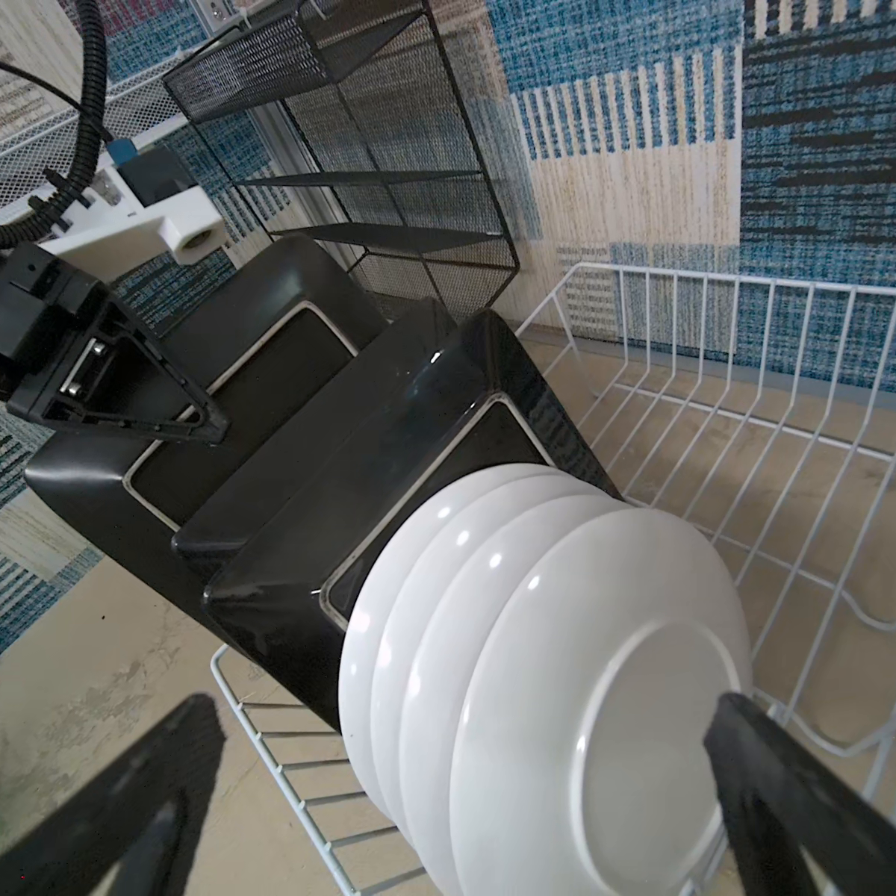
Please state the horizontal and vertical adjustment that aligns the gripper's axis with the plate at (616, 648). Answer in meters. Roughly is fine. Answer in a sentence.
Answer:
The in-plane displacement from the gripper axis to the plate at (616, 648) amounts to 0.06 m to the right and 0.08 m down.
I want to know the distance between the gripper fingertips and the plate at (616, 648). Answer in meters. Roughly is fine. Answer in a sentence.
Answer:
The plate at (616, 648) sits 0.13 m from the gripper's fingertips.
